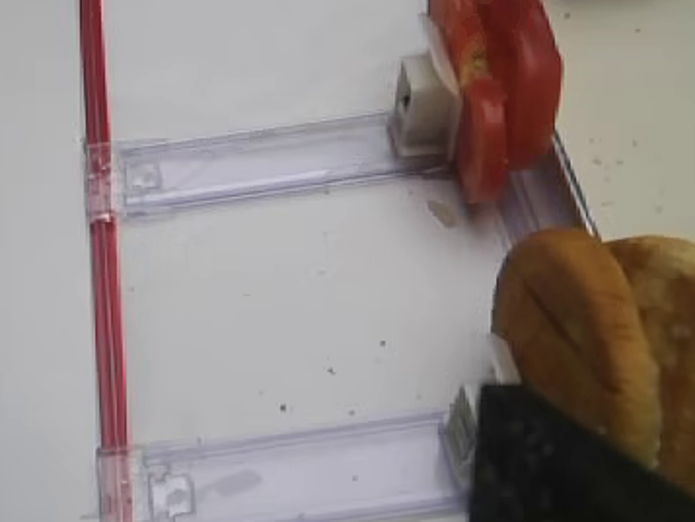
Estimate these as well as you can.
Prompt: How far should the hand move laterally to line up with the bun halves near (631, 359)? [cm] Roughly is fine.
Response: Just about 11cm to the right.

